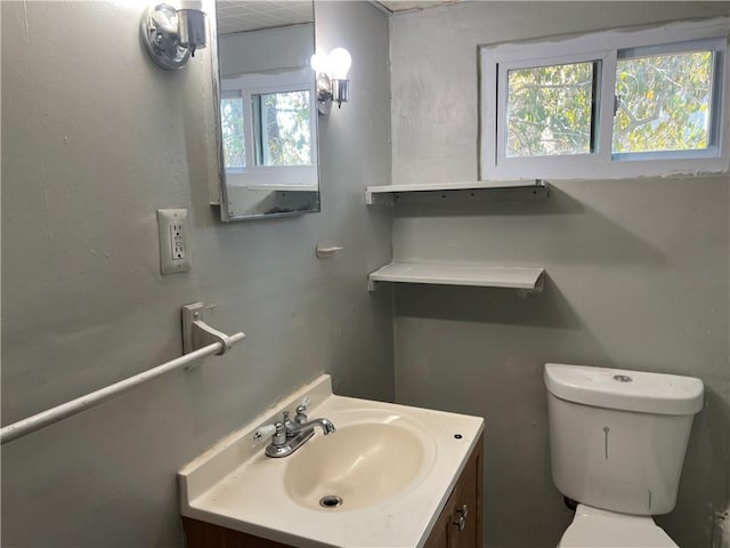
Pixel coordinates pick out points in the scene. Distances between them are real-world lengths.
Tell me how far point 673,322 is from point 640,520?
63 cm

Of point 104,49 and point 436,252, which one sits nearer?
point 104,49

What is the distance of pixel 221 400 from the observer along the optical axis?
1.14 meters

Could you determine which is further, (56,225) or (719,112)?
(719,112)

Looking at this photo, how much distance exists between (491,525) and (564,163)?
1408mm

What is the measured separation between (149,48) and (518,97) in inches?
52.5

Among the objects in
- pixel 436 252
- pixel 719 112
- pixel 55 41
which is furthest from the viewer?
pixel 436 252

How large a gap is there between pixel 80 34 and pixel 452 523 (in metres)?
1.21

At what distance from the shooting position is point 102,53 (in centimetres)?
83

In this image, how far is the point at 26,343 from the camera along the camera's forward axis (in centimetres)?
74

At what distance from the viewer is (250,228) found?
1201 millimetres

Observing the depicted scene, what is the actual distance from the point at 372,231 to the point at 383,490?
2.96 feet

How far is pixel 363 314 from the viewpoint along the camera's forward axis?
1.82 m

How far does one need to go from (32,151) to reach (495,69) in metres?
1.53

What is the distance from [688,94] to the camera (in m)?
1.63

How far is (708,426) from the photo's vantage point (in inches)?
66.0

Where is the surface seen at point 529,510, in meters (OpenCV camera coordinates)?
(0.63, 0.90, 1.95)

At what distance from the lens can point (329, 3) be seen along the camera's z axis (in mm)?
1510

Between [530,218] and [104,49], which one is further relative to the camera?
[530,218]

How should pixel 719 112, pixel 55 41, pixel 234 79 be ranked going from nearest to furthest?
pixel 55 41, pixel 234 79, pixel 719 112

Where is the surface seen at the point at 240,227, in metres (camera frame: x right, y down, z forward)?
(-0.28, -0.11, 1.17)

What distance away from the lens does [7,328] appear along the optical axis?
0.71 m

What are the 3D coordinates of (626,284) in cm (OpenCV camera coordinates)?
(88, 4, 171)
